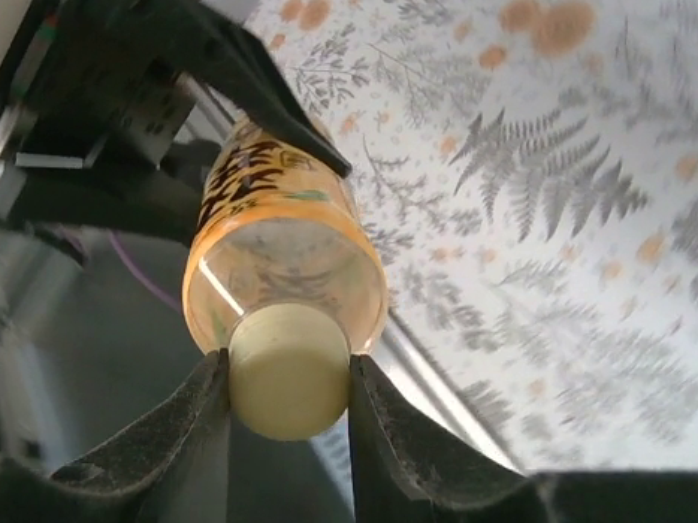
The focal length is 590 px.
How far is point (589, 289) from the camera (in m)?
0.407
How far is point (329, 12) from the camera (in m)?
0.632
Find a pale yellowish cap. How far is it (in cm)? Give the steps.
Location: (289, 386)
Opposite edges: (289, 304), (289, 440)
Size in pixels = 440 − 304 = 136 px
Actual size ≈ 3.4 cm
Depth = focal length × actual size / size in pixels = 590 × 3.4 / 136 = 14.8 cm
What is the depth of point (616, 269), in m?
0.398
